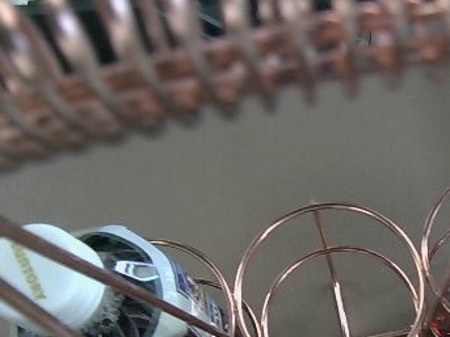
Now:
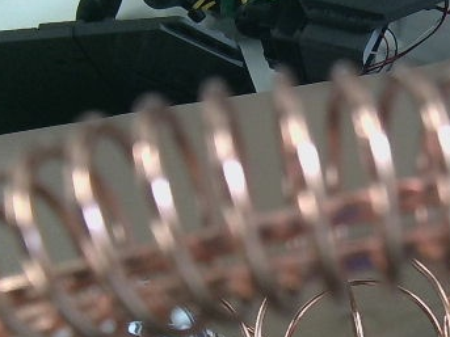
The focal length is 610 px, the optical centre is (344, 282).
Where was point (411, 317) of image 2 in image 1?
[389, 288]
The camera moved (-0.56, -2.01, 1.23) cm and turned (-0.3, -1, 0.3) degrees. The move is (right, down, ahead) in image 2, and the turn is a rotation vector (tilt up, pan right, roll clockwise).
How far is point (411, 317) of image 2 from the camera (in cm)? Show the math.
In image 1: (389, 288)
Lens distortion: small
Without the rotation = (389, 288) rotated by (0.3, 1, -0.3) degrees = (400, 285)
Disparity in y = 285 - 317 = -32 px
Pixels from centre = 285 - 282 = 3 px
Depth = (focal length · move down - pixels from centre · move ahead) / disparity = (610 · (-2.01) - 3 · 1.23) / (-32) = (-1226.1 - 3.69) / (-32) = -1229.79 / (-32) = 38.4 cm
